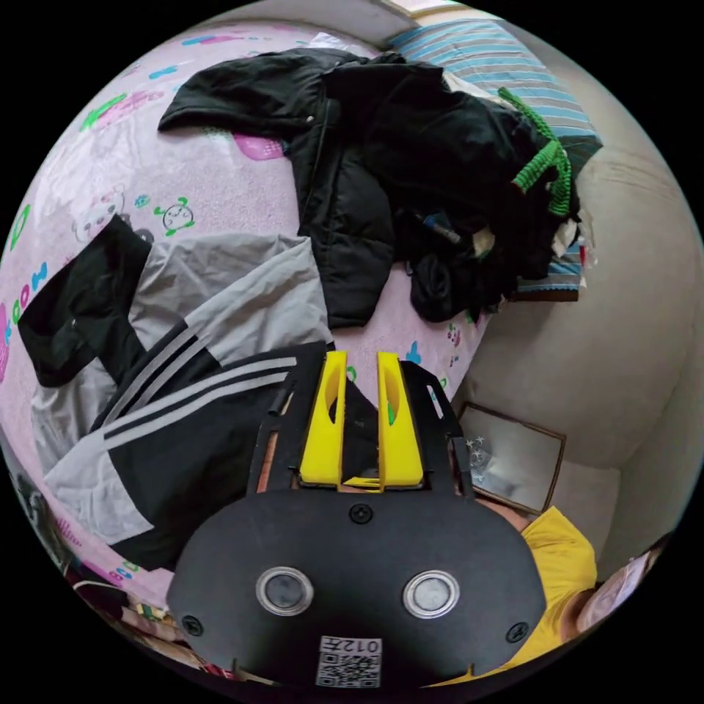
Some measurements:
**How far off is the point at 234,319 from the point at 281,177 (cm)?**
About 28.1 centimetres.

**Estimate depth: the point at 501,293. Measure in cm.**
75.7 centimetres, roughly.

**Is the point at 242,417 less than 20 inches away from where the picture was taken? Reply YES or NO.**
YES

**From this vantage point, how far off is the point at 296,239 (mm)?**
Looks like 280 millimetres.

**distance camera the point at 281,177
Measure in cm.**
Maybe 27.5 centimetres.

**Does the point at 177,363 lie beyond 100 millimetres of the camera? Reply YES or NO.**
YES

